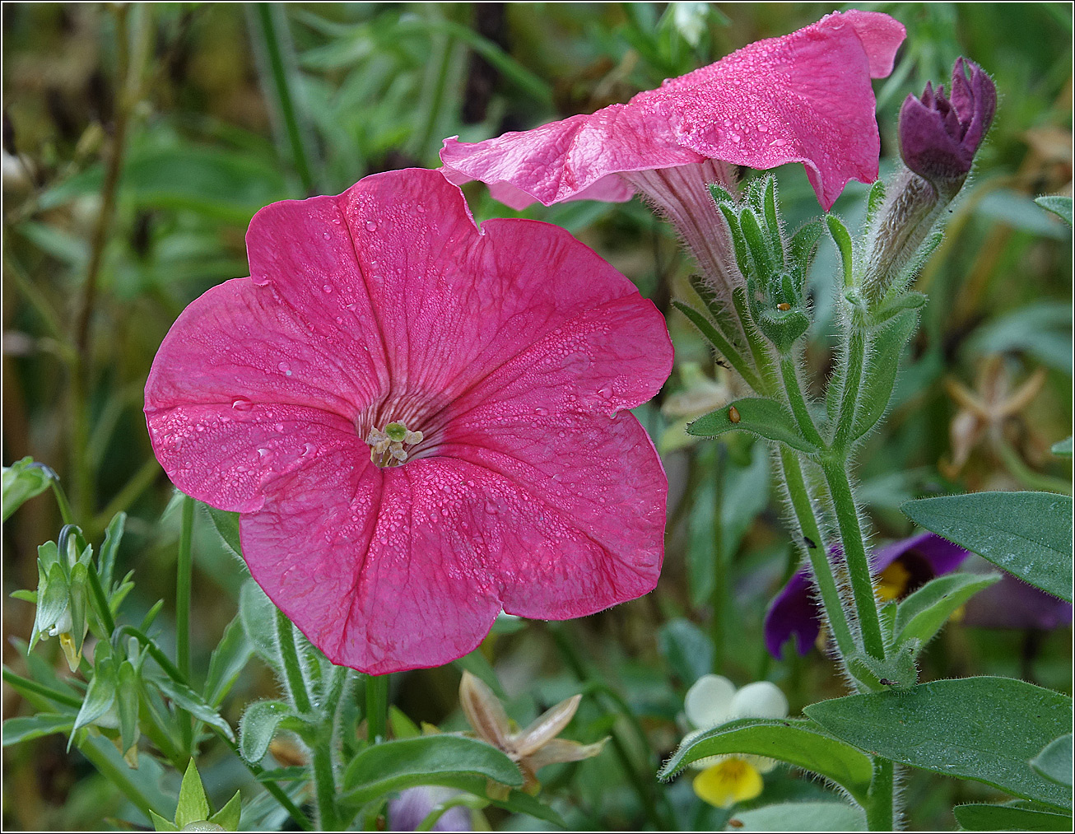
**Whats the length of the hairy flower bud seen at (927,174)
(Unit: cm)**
3.4 centimetres

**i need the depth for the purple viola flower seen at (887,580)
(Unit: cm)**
27.2 centimetres

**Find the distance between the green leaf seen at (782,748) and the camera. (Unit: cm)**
20.9 centimetres

